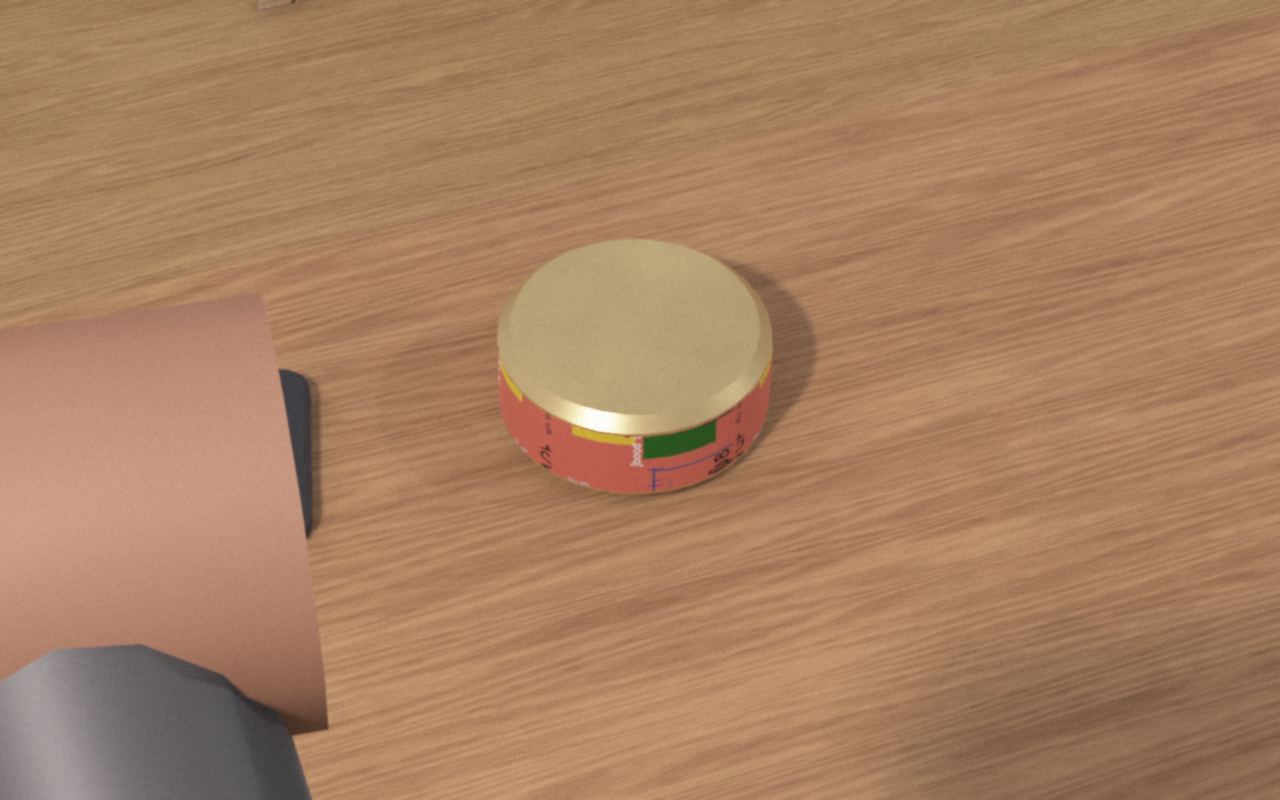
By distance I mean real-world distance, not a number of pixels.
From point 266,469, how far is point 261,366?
1.5 cm

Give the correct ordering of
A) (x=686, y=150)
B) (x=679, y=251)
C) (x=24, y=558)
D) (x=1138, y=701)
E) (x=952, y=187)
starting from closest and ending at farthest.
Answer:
(x=24, y=558) → (x=1138, y=701) → (x=679, y=251) → (x=952, y=187) → (x=686, y=150)

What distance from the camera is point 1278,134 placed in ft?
3.418

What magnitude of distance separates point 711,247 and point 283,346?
0.480 ft

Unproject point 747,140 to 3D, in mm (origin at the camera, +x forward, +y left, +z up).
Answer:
(1036, -37, 90)

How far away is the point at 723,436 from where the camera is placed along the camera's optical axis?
912 millimetres

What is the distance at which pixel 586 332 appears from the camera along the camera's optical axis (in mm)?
921

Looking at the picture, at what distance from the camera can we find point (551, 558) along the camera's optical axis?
904 millimetres

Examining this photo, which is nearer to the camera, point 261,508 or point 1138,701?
point 261,508

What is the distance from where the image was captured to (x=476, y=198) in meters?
2.057

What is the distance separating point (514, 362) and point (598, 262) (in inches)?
1.96

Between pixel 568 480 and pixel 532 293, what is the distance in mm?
60

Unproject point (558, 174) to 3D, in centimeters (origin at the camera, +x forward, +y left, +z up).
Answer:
(207.5, 5.6, 15.6)

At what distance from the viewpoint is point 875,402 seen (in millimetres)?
950

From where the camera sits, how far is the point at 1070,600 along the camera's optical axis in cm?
89.5

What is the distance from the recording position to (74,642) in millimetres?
383

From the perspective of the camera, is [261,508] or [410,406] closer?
[261,508]
